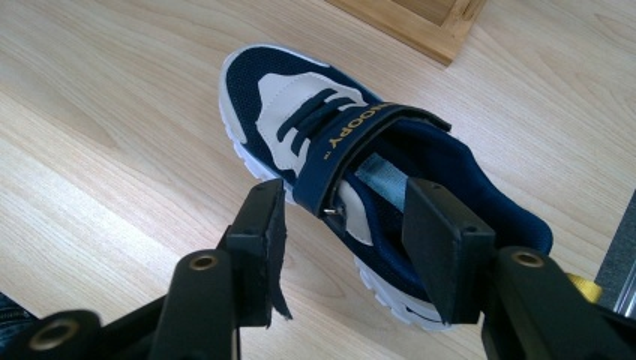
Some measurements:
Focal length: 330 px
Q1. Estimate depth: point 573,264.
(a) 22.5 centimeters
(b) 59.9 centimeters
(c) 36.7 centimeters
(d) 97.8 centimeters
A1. a

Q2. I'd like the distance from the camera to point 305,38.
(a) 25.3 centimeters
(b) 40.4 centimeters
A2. a

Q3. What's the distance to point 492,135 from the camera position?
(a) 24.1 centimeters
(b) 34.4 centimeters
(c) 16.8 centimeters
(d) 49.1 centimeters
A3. a

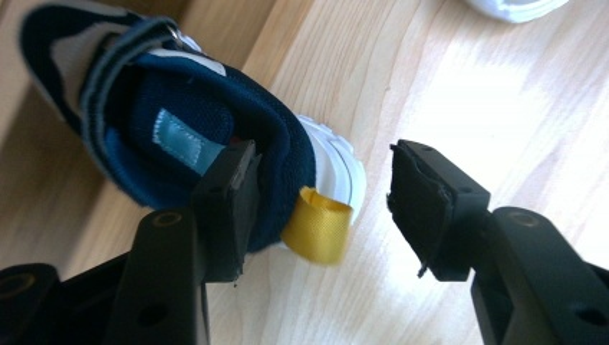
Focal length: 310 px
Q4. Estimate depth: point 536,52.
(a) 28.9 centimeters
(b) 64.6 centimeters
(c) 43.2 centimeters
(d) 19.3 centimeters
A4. d

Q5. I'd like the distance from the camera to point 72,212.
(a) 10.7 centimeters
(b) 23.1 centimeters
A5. b

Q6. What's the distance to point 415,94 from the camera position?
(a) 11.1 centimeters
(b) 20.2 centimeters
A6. b

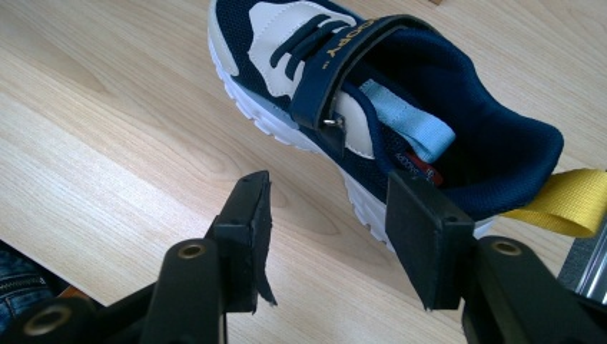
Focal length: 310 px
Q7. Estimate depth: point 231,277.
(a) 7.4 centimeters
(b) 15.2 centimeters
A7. a

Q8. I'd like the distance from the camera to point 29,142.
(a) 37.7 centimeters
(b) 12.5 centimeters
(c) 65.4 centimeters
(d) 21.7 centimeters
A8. d

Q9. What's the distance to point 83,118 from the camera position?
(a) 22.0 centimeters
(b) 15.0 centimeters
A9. a

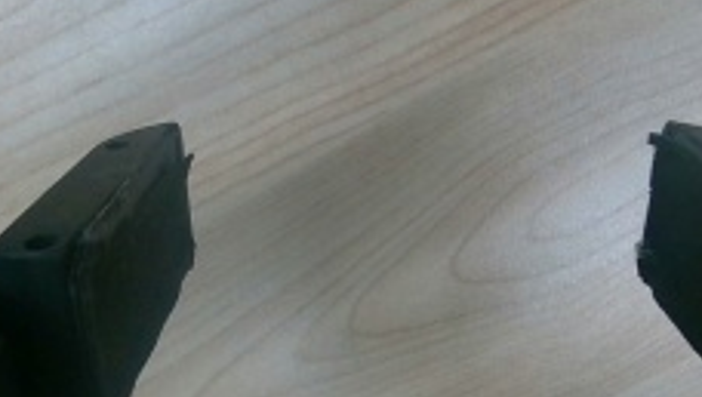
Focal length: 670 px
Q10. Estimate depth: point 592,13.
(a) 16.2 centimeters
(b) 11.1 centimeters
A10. a

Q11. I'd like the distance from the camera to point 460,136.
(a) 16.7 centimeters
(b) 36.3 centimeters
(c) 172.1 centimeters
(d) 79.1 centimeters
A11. a

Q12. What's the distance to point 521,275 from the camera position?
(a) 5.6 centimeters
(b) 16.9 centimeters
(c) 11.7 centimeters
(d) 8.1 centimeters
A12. b

